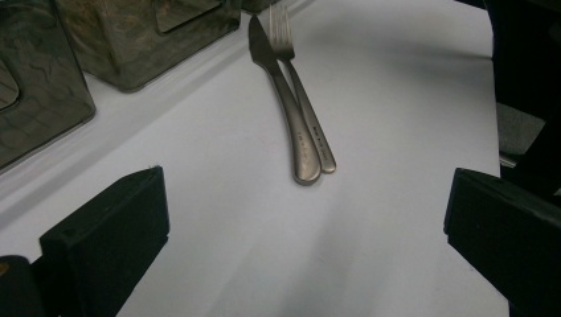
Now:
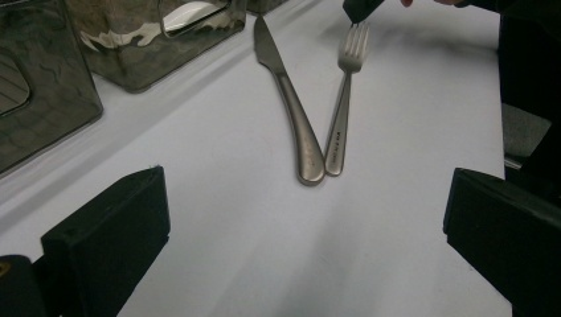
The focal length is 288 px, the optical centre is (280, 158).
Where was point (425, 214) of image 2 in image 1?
[421, 213]
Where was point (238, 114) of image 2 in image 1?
[234, 113]
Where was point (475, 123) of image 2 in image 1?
[470, 121]
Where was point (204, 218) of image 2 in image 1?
[200, 219]
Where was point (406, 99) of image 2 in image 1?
[402, 98]
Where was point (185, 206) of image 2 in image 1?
[181, 207]
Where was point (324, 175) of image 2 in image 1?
[320, 173]
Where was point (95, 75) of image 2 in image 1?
[88, 75]
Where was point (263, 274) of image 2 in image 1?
[260, 274]
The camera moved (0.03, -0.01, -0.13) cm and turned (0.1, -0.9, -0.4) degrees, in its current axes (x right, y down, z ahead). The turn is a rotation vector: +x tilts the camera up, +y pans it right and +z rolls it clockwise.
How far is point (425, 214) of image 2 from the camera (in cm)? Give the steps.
Match in image 1: (421, 213)
Lens distortion: small
Corrected for the turn = (421, 213) rotated by (-0.1, 0.9, 0.4) degrees = (426, 215)
Shift in x = 426 − 425 = 1 px, too small to triangulate
Estimated depth ≈ 18.0 cm
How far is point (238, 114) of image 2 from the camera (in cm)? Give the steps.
Match in image 1: (234, 113)
Lens distortion: small
Corrected for the turn = (234, 113) rotated by (-0.1, 0.9, 0.4) degrees = (239, 113)
Shift in x = 239 − 238 = 1 px, too small to triangulate
Estimated depth ≈ 21.4 cm
